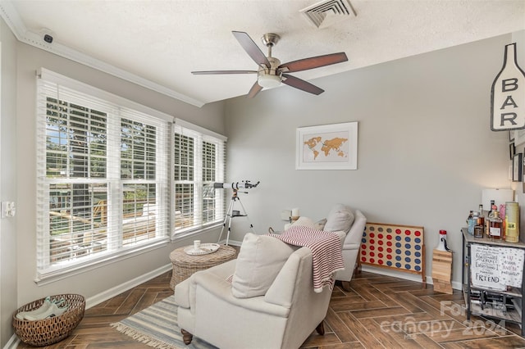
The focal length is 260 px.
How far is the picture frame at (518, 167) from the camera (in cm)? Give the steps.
Endpoints: (518, 152), (516, 182)
Actual size: about 29.9 cm
Size in the image = sqrt((518 - 516)^2 + (182 - 152)^2) = 30 px
Distance = focal length * actual size / size in the image = 260 * 29.9 / 30 = 259.1 cm
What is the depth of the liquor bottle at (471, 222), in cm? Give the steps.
Endpoints: (469, 211), (473, 234)
Actual size: about 24.7 cm
Size in the image = sqrt((473 - 469)^2 + (234 - 211)^2) = 23 px
Distance = focal length * actual size / size in the image = 260 * 24.7 / 23 = 279.2 cm
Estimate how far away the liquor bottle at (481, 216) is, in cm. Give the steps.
Endpoints: (481, 204), (481, 226)
Actual size: about 22.1 cm
Size in the image = 226 - 204 = 22 px
Distance = focal length * actual size / size in the image = 260 * 22.1 / 22 = 261.2 cm
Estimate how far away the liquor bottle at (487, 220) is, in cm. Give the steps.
Endpoints: (493, 199), (486, 234)
Actual size: about 34.8 cm
Size in the image = sqrt((493 - 486)^2 + (234 - 199)^2) = 36 px
Distance = focal length * actual size / size in the image = 260 * 34.8 / 36 = 251.3 cm
